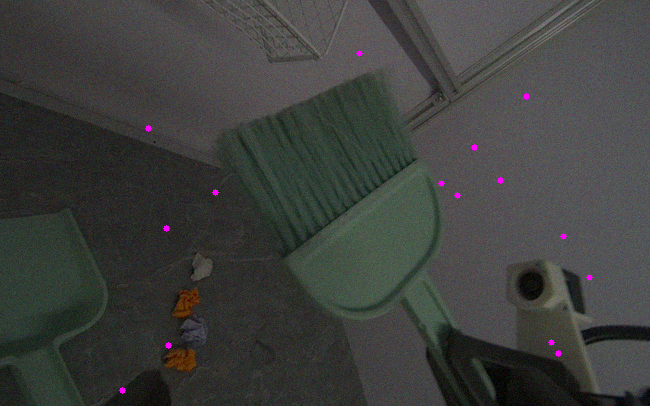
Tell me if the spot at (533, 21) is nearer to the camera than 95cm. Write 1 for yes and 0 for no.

1

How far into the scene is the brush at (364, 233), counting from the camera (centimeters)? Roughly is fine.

18

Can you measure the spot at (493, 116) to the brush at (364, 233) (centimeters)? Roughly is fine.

59

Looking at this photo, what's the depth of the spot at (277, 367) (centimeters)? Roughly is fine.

50

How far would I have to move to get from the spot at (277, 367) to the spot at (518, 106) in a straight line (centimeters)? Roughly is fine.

60

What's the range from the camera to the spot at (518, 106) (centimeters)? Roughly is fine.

64

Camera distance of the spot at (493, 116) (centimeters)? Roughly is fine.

66

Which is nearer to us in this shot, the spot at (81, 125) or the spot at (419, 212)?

spot at (419, 212)

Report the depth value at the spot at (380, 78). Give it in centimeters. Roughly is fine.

19

